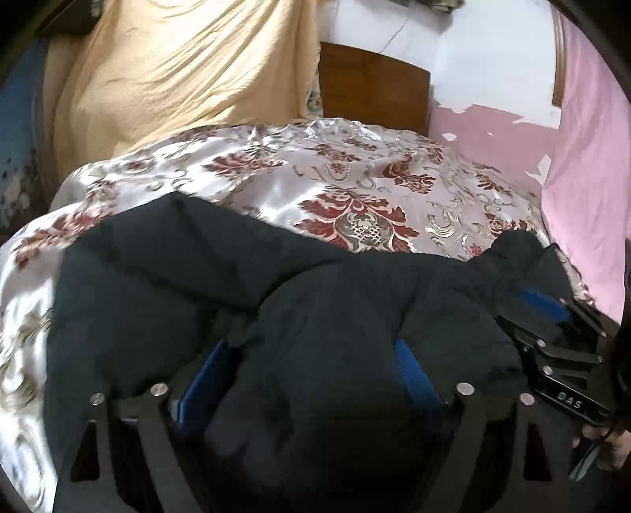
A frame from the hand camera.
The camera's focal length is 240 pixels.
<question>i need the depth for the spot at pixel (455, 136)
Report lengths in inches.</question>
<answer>Approx. 41.5 in</answer>
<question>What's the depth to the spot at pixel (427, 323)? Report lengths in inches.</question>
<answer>Approx. 4.9 in</answer>
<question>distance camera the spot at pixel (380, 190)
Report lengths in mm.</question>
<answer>Approx. 406 mm</answer>
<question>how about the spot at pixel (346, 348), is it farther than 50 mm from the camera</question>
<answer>Yes</answer>
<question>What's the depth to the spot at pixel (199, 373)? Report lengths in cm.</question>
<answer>Approx. 7.9 cm</answer>
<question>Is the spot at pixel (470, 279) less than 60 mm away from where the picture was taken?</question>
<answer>No</answer>
